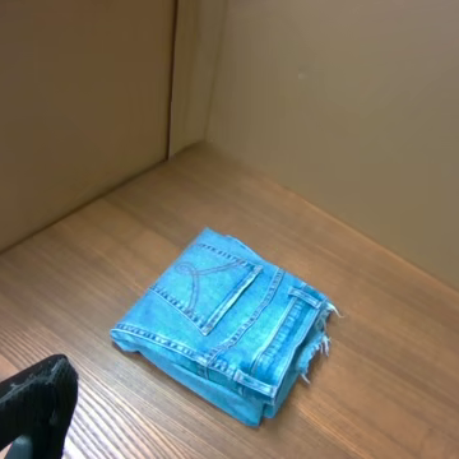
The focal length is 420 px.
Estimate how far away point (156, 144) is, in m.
0.776
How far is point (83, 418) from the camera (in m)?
0.470
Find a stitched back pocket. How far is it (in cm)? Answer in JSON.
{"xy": [208, 278], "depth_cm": 59.1}
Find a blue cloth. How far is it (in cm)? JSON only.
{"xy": [225, 323], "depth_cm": 55.1}
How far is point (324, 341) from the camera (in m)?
0.602
